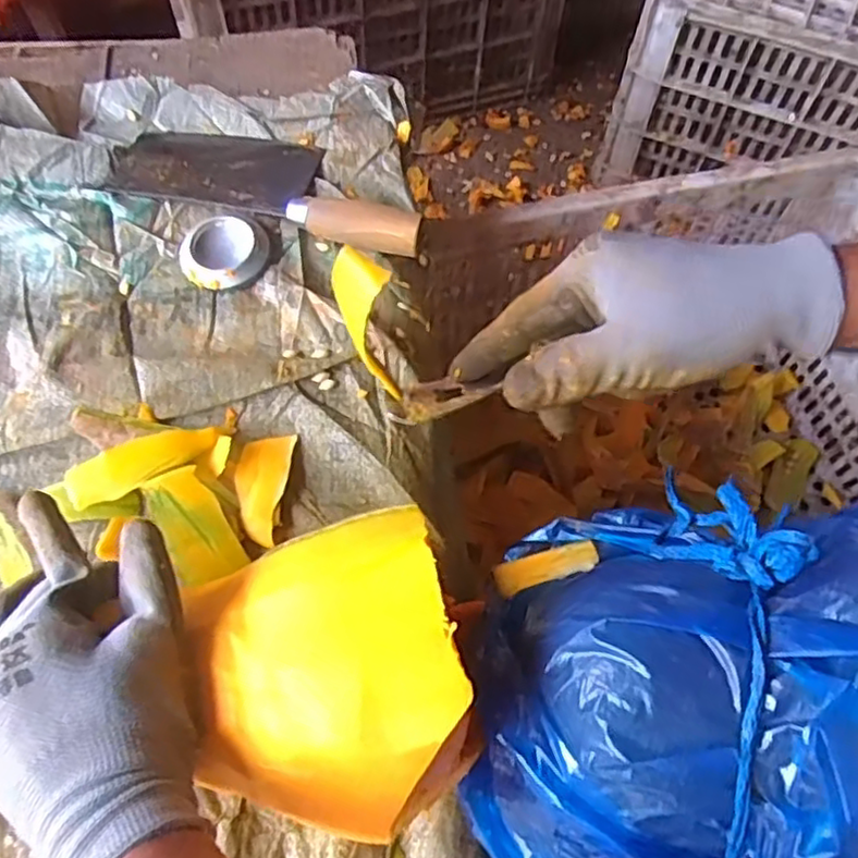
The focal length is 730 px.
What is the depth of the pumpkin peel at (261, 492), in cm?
46.0
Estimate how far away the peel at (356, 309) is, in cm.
32.9
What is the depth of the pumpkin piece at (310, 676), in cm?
30.8
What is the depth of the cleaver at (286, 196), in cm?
55.6
